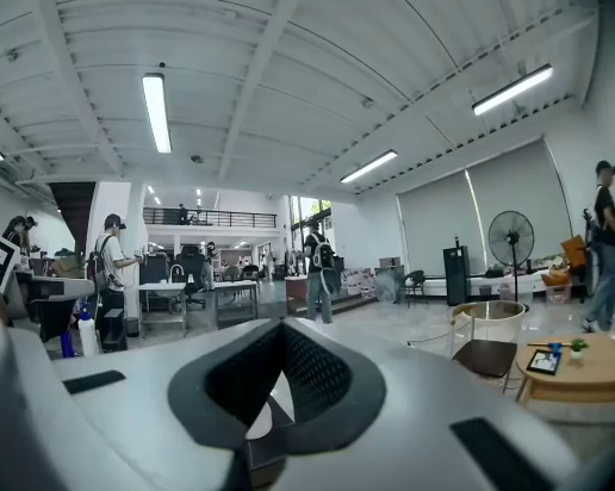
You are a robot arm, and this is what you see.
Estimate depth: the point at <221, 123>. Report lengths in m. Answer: 2.0 m
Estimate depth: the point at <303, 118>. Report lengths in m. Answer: 2.1 m
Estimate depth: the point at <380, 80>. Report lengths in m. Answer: 1.5 m
